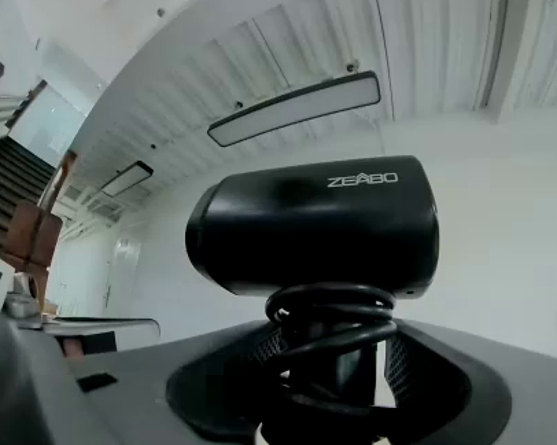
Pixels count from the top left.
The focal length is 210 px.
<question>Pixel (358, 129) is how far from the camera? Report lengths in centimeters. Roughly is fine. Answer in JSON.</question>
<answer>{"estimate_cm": 158}</answer>
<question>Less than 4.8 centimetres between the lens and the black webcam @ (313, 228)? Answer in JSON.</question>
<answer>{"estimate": false}</answer>
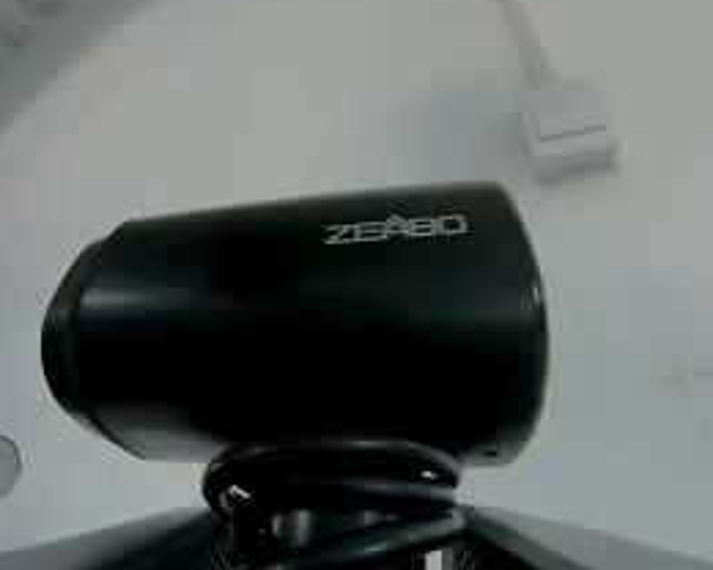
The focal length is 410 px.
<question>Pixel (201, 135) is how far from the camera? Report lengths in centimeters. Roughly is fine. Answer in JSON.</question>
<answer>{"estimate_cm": 64}</answer>
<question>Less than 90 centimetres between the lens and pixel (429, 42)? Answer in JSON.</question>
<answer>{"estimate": true}</answer>
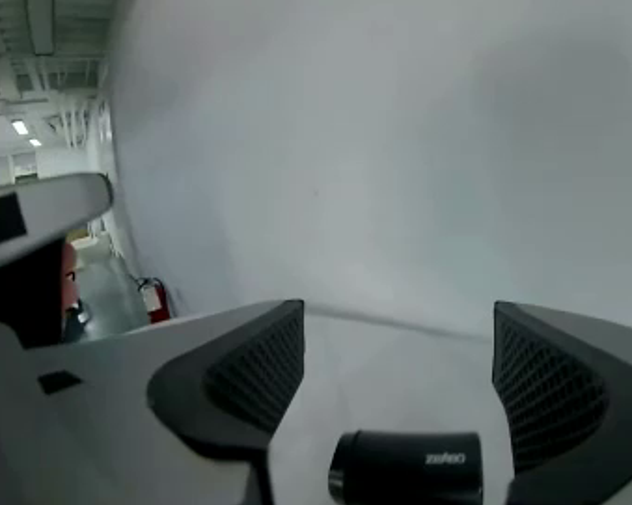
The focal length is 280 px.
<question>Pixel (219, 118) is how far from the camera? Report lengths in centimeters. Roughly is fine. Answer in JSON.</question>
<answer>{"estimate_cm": 70}</answer>
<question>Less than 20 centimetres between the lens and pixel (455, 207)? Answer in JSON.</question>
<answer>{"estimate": false}</answer>
